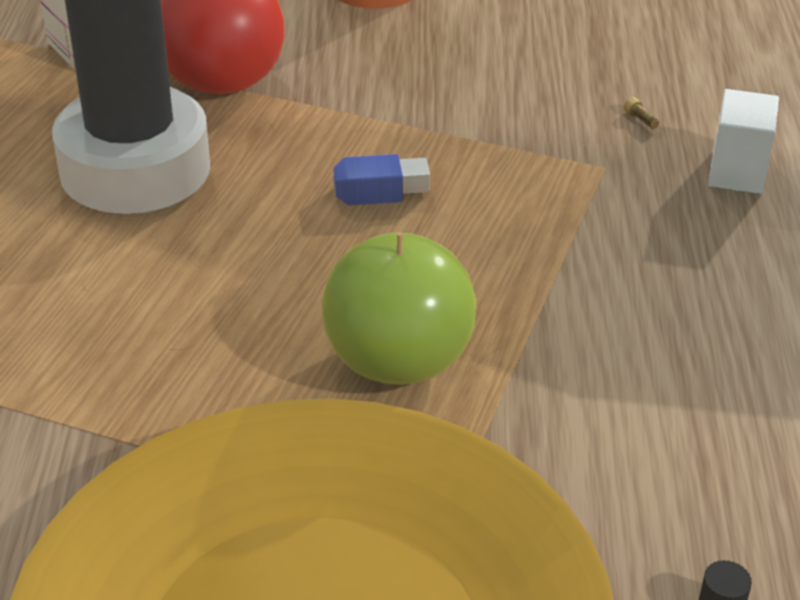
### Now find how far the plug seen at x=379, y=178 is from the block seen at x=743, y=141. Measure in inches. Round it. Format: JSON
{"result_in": 7}

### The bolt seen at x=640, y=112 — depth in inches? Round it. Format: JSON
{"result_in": 32}

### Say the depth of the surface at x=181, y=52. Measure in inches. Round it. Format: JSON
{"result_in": 31}

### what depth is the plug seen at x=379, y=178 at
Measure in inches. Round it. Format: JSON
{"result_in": 29}

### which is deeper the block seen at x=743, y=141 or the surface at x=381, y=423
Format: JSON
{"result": "block seen at x=743, y=141"}

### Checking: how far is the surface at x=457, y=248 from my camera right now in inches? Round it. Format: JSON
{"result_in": 28}

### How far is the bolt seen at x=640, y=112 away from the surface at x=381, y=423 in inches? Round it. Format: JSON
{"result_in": 12}

